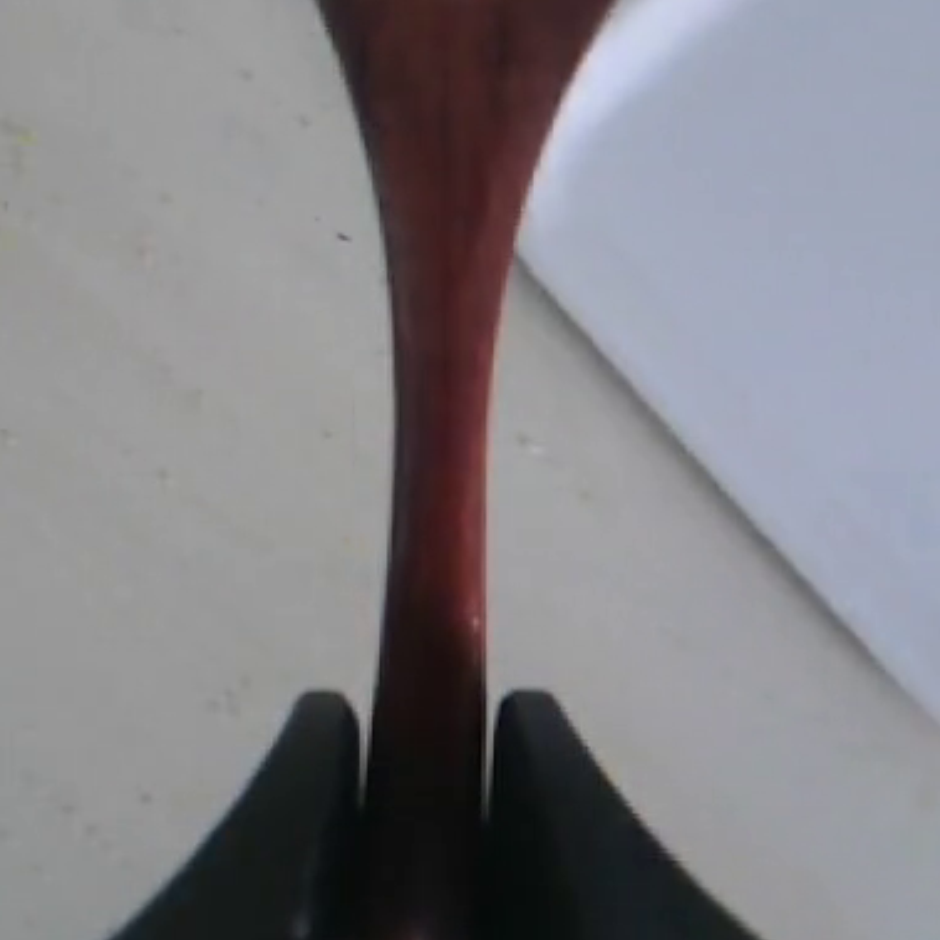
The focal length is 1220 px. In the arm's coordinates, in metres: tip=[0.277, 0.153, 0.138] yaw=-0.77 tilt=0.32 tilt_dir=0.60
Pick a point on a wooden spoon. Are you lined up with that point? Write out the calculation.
Wooden spoon: at (465, 18)
Where the gripper would land: (422, 780)
Error right in the picture ≈ 0.003 m
Error up in the picture ≈ 0.071 m
Picture right, in the arm's axes = (cos(yaw), sin(yaw)) = (cos(-0.77), sin(-0.77)) = (0.718, -0.696)
Picture up, in the arm's axes = (-sin(yaw), cos(yaw)) = (0.696, 0.718)
Move = error right × picture right + error up × picture up = 0.003 × (0.718, -0.696) + 0.071 × (0.696, 0.718) = (0.052, 0.049) m
New position = tip + move = (0.277, 0.153) + (0.052, 0.049) = (0.329, 0.202) m
Length of the move = √(0.052² + 0.049²) = 0.071 m
Lined up (within 0.02 m)? 0.071 ≥ 0.02, so no
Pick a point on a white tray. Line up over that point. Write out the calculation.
White tray: at (876, 209)
Where the gripper would land: (422, 780)
Error right in the picture ≈ 0.113 m
Error up in the picture ≈ 0.082 m
Picture right, in the arm's axes = (cos(yaw), sin(yaw)) = (cos(-0.77), sin(-0.77)) = (0.718, -0.696)
Picture up, in the arm's axes = (-sin(yaw), cos(yaw)) = (0.696, 0.718)
Move = error right × picture right + error up × picture up = 0.113 × (0.718, -0.696) + 0.082 × (0.696, 0.718) = (0.138, -0.020) m
New position = tip + move = (0.277, 0.153) + (0.138, -0.020) = (0.415, 0.133) m
Length of the move = √(0.138² + (-0.020)²) = 0.139 m
Lined up already (within 0.02 m)? 0.139 ≥ 0.02, so no
